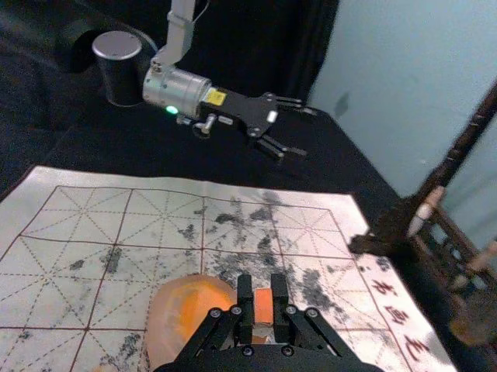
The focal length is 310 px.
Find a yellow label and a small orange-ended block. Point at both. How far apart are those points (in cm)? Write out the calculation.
Yellow label: at (216, 97), depth ~ 39.8 cm
Small orange-ended block: at (262, 294), depth ~ 14.8 cm
Difference in the image plane ~ 17.6 cm
Depth difference = 39.8 - 14.8 = 25.0 cm
Distance = sqrt(difference in the image plane**2 + depth difference**2) = sqrt(17.6**2 + 25.0**2) = 30.6 cm
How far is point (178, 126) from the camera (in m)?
0.614
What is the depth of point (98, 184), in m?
0.423
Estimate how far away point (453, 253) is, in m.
0.314
